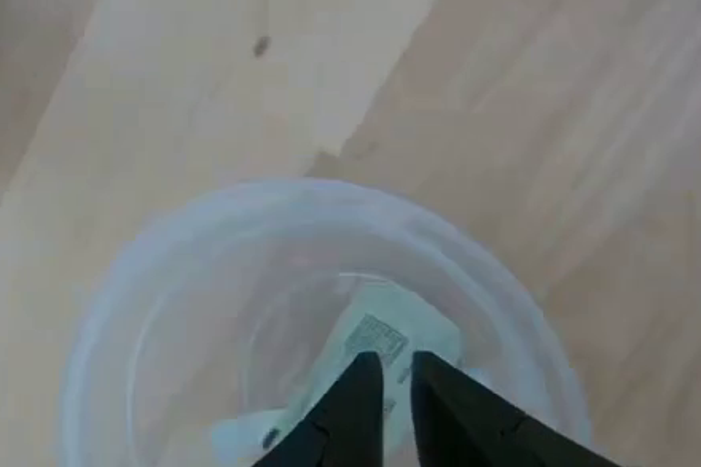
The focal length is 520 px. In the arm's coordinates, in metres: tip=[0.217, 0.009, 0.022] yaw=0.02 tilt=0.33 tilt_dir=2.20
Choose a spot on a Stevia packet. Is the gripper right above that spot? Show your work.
Stevia packet: at (378, 330)
Spot straight below the gripper: (403, 340)
Gap right in the picture ≈ -0.006 m
Gap up in the picture ≈ 0.002 m
Picture right, in the arm's axes = (cos(yaw), sin(yaw)) = (cos(0.02), sin(0.02)) = (1.000, 0.020)
Picture up, in the arm's axes = (-sin(yaw), cos(yaw)) = (-0.020, 1.000)
Move = gap right * picture right + gap up * picture up = -0.006 * (1.000, 0.020) + 0.002 * (-0.020, 1.000) = (-0.006, 0.002) m
Target = tip + move = (0.217, 0.009) + (-0.006, 0.002) = (0.211, 0.011) m
Distance to move = sqrt((-0.006)^2 + 0.002^2) = 0.006 m
Lined up (within 0.02 m)? 0.006 < 0.02, so yes
